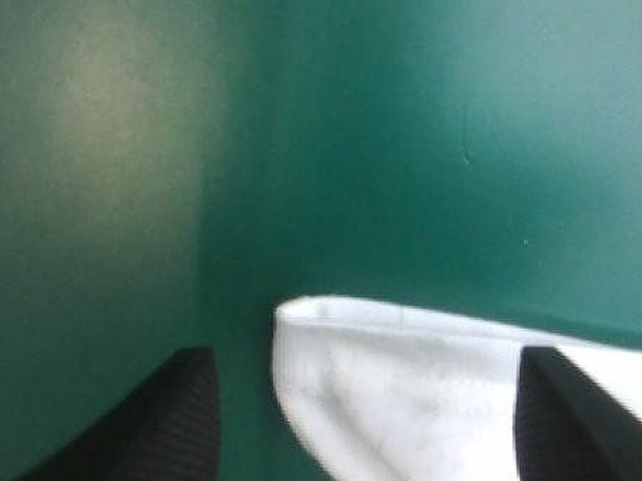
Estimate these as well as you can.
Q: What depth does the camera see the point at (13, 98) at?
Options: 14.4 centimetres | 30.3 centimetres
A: 14.4 centimetres
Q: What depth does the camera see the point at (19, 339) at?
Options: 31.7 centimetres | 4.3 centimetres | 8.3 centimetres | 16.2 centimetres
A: 16.2 centimetres
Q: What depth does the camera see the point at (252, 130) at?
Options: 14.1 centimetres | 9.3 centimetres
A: 14.1 centimetres
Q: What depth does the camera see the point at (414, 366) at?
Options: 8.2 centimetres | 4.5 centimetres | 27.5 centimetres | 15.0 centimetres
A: 15.0 centimetres
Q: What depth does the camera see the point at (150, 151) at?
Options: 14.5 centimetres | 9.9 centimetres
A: 14.5 centimetres
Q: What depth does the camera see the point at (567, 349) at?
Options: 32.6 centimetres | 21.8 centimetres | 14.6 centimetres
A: 14.6 centimetres
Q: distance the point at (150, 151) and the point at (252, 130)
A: 2.2 centimetres
